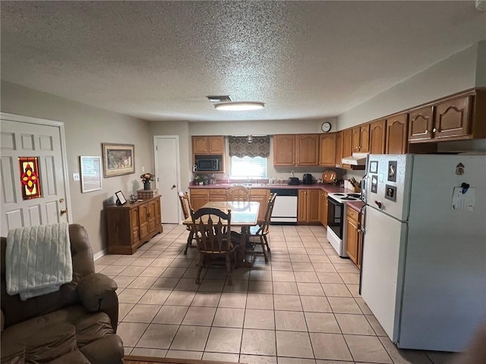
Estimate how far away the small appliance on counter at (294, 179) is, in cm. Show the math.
Endpoints: (293, 171), (293, 185)
Actual size ≈ 32.6 cm
Size in pixels = 185 - 171 = 14 px
Focal length ≈ 250 px
Distance from the camera = focal length * actual size / size in pixels = 250 * 32.6 / 14 = 582.1 cm
